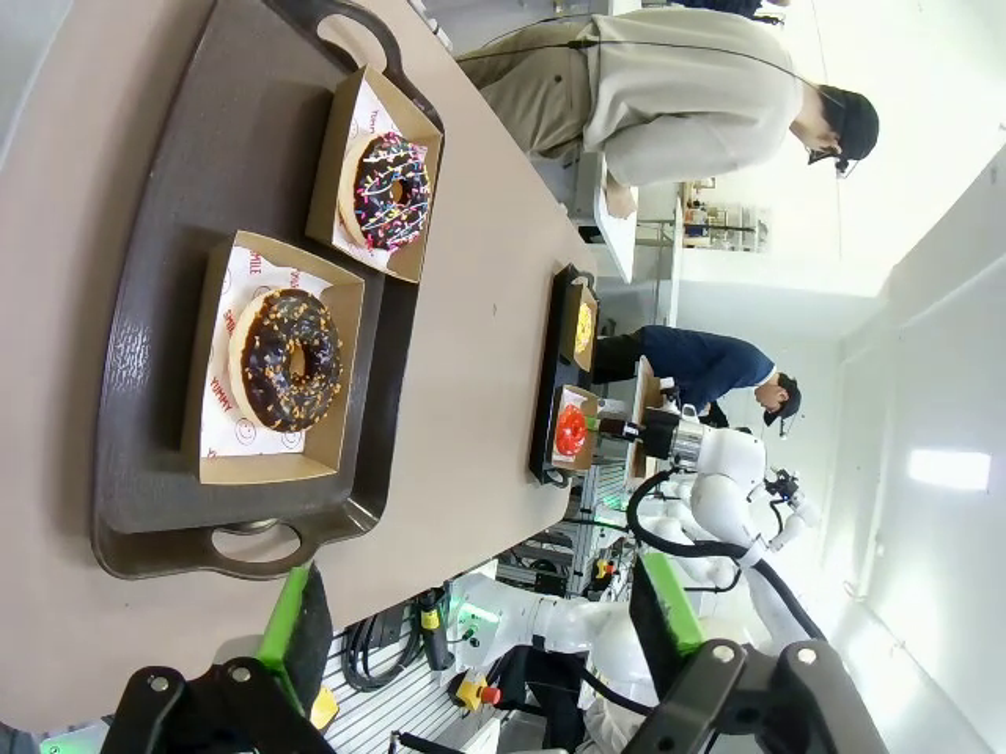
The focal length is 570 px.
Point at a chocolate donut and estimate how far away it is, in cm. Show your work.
Position in the image: (285, 338)
Endpoints: (284, 289), (284, 431)
Size in the image = 431 - 289 = 142 px
True size ≈ 9.0 cm
Depth = focal length · true size / size in the image = 570 · 9.0 / 142 = 36.1 cm
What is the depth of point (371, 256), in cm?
44.5
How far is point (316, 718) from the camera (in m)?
0.633
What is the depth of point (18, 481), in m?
0.210
